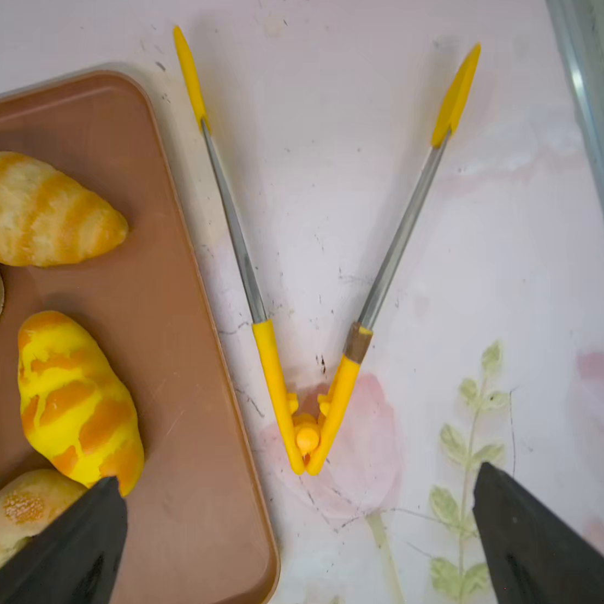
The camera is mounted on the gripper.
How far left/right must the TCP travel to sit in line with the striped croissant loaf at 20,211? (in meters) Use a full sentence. For the fingers to line up with the striped croissant loaf at 20,211, the hand should shift 0.17 meters to the left.
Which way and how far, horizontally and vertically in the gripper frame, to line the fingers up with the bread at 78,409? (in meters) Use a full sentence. The sideways and vertical offset from the gripper's axis to the bread at 78,409 is 0.14 meters to the left and 0.08 meters down.
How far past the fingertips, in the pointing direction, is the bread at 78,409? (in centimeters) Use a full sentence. Along where the gripper points, the separation between its tips and the bread at 78,409 is 11 centimeters.
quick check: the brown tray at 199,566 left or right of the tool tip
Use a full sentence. Relative to the gripper, the brown tray at 199,566 is on the left.
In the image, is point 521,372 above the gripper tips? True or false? True.
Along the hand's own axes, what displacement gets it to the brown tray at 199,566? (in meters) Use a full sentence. The TCP reaches the brown tray at 199,566 after a tool-frame translation of 0.07 meters to the left, 0.20 meters down and 0.09 meters forward.
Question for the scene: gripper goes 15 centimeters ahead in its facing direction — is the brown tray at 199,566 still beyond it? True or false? False.
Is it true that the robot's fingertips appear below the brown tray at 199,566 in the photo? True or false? False.
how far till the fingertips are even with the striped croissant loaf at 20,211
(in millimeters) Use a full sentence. Measured along the approach axis, the fingertips are short of the striped croissant loaf at 20,211 by 158 millimeters.
